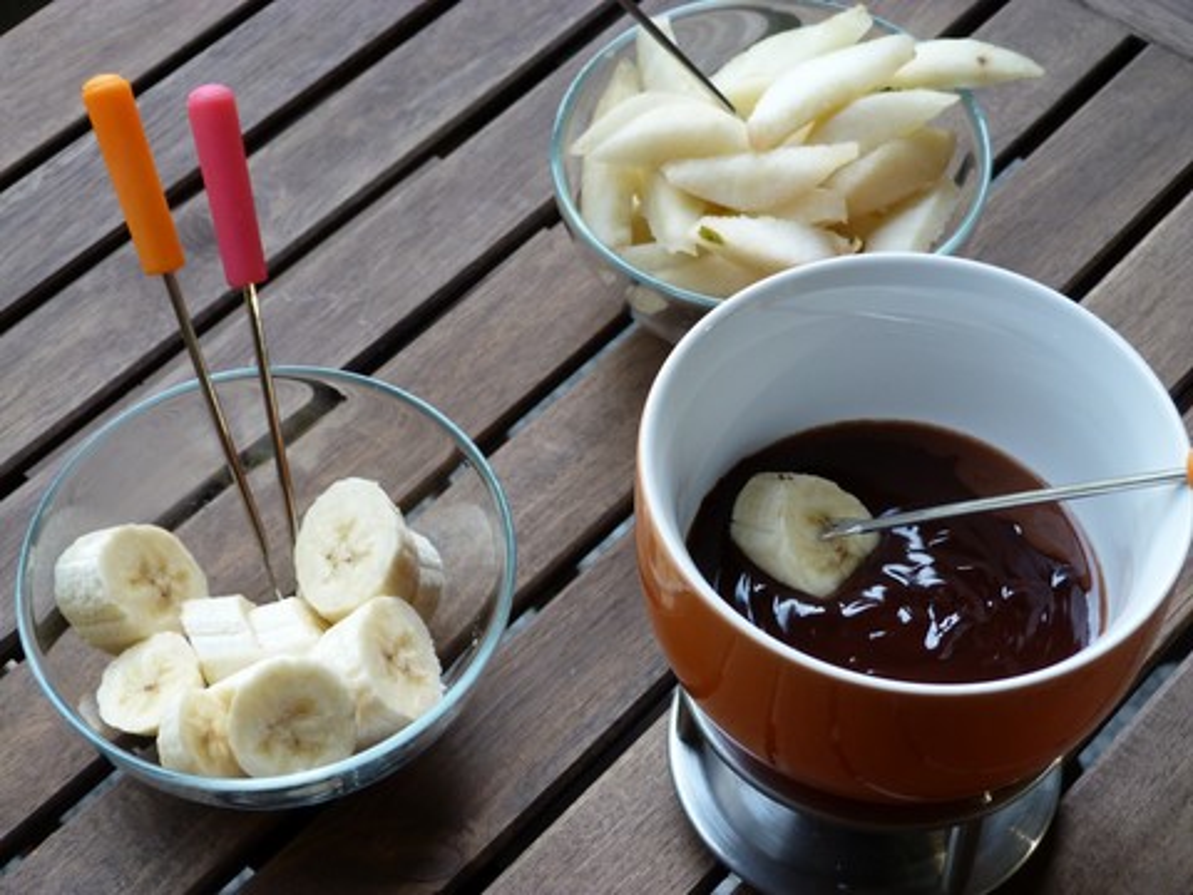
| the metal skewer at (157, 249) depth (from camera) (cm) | 66 |
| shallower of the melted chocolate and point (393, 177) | melted chocolate |
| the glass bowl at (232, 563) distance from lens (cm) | 74 |
